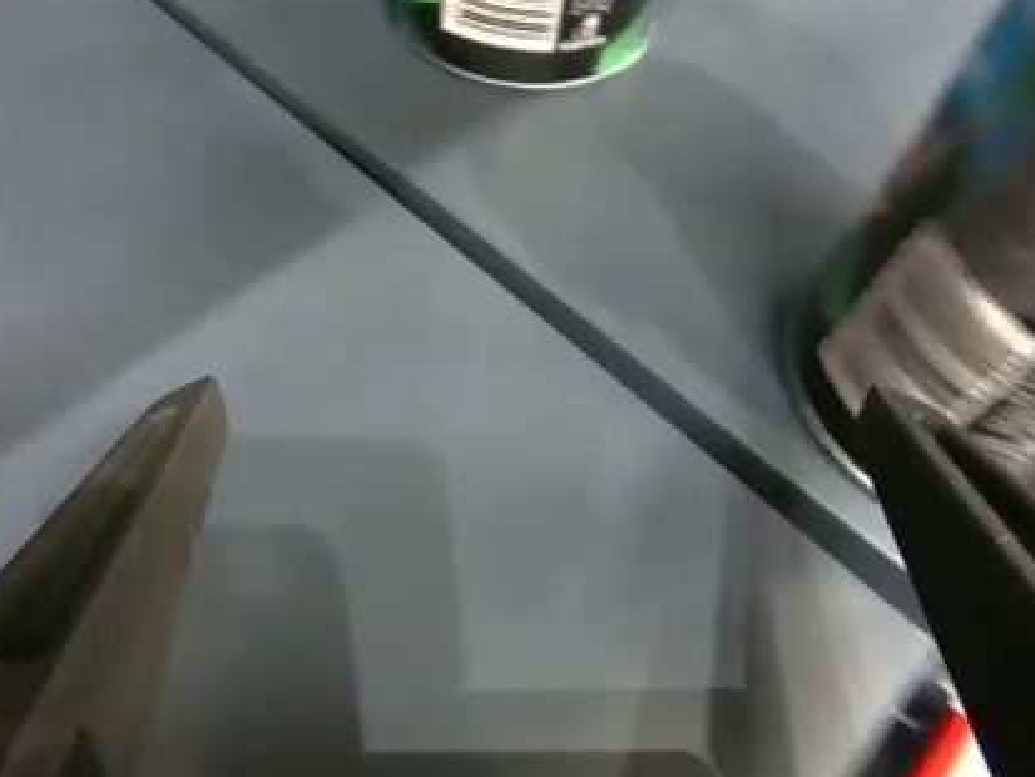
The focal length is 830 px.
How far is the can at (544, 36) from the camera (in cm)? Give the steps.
Physical size ≈ 6.0 cm
Opposite edges: (409, 36), (647, 36)
Apparent size = 647 - 409 = 238 px
Depth = focal length × physical size / apparent size = 830 × 6.0 / 238 = 20.9 cm
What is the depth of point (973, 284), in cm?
11.5
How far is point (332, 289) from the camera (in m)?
0.170
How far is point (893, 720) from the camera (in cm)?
13.4
